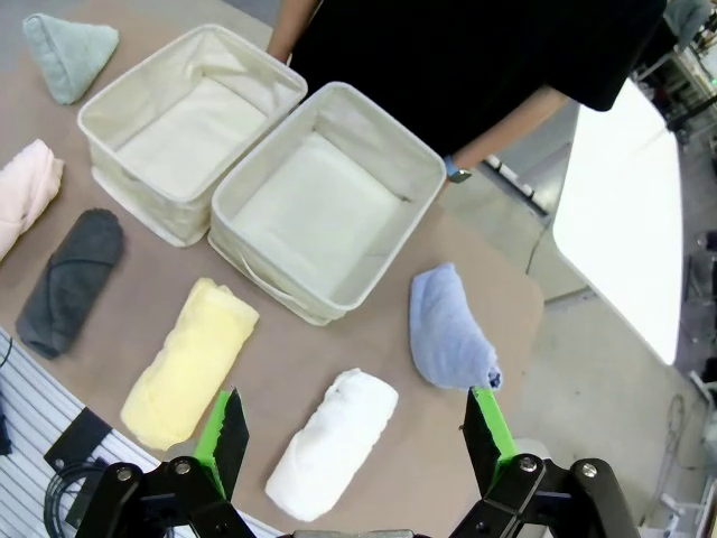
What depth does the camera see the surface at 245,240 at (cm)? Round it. Roughly 46 cm from the viewpoint.
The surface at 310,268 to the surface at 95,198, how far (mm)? 351 mm
